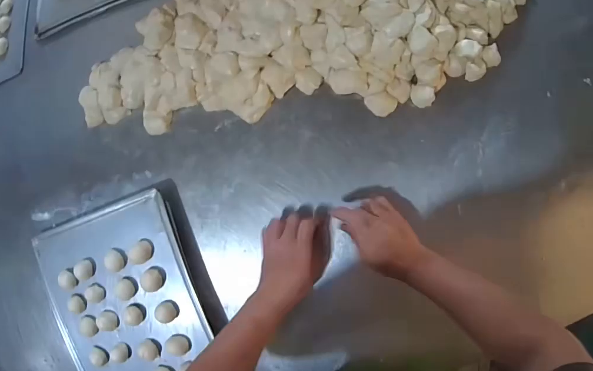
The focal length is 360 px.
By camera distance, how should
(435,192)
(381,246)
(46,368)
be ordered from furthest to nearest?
1. (46,368)
2. (435,192)
3. (381,246)

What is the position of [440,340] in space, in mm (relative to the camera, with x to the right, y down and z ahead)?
(240, 264, 536)

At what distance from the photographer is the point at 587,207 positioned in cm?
50.6

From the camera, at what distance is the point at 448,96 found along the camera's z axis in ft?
1.766

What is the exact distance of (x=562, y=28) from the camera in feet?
1.726

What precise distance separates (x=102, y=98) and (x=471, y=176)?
638 millimetres

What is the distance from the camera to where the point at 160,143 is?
58.2cm

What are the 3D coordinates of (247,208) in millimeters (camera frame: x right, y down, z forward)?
(-77, 37, 568)

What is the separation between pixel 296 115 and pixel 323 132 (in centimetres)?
5.0

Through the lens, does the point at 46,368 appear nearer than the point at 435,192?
No

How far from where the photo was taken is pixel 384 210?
0.520 metres

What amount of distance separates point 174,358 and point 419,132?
0.562 metres

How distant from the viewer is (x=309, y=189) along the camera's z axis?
565 mm

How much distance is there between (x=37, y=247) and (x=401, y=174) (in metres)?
0.690

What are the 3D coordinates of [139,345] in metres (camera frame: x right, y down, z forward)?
(-0.280, 0.289, 0.560)

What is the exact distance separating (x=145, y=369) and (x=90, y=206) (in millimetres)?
317

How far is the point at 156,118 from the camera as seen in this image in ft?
1.839

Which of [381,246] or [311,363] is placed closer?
[381,246]

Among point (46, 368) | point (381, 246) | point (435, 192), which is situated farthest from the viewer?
point (46, 368)

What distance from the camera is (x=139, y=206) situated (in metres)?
0.557

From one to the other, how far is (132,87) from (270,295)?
0.400 m

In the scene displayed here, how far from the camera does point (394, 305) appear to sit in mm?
539
